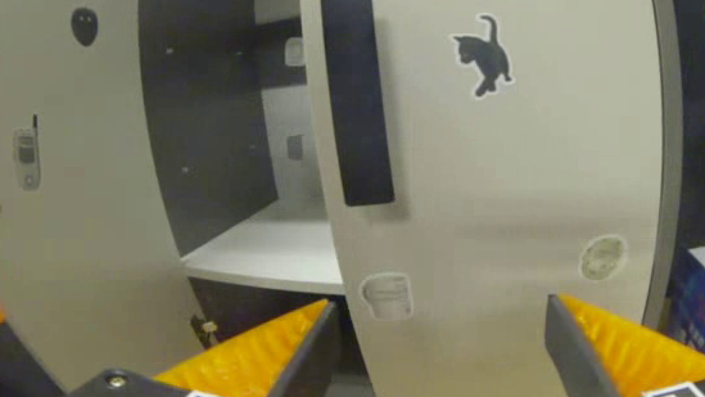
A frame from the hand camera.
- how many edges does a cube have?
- twelve
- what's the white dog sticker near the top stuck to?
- it's a black cat, on a pale door
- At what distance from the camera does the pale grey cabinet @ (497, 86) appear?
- I'd estimate 11 inches.
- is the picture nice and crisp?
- no, it's a bit soft and blurry
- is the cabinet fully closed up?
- no, it's open, you can see a shelf inside
